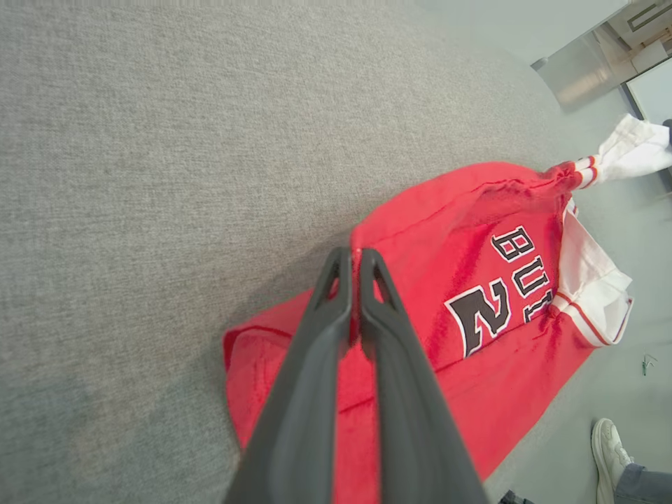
estimated 3D distance, the surface at (297, 288) to the surface at (178, 464)	8.3 centimetres
range to the surface at (234, 267)	15.2 centimetres
the surface at (327, 26) or the surface at (82, 25) in front	The surface at (82, 25)
camera-nearest of the surface at (297, 288) and the surface at (178, 464)	The surface at (178, 464)
the surface at (402, 91) or the surface at (84, 60) in front	The surface at (84, 60)
